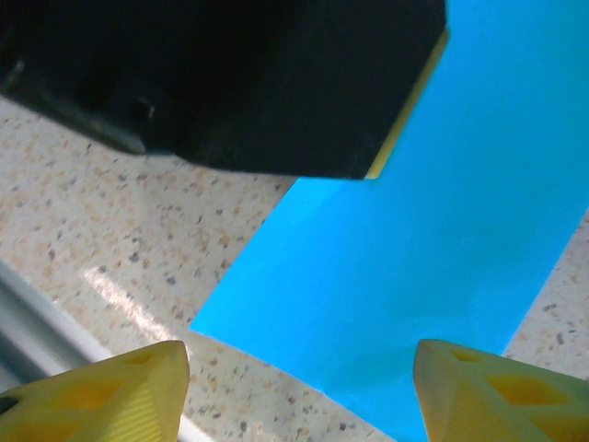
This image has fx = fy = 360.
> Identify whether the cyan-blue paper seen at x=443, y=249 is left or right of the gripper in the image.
right
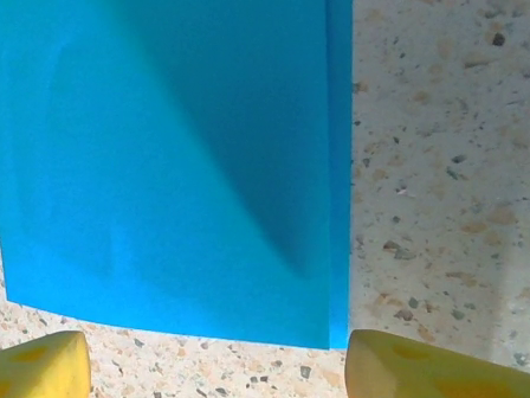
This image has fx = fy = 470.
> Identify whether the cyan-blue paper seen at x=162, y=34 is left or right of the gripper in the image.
left
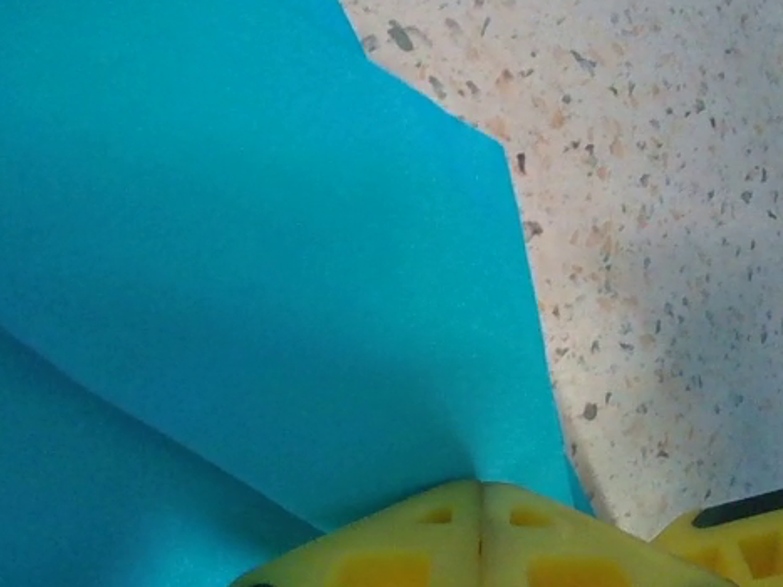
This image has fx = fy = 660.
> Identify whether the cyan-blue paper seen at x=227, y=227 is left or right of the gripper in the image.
left
